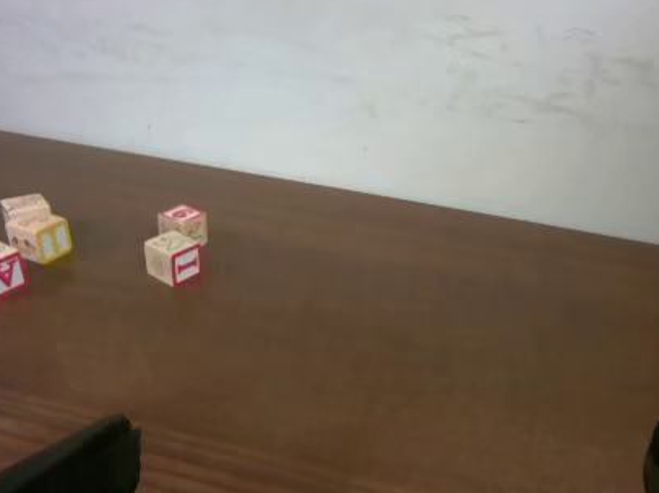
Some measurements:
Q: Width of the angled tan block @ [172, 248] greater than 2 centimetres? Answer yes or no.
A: yes
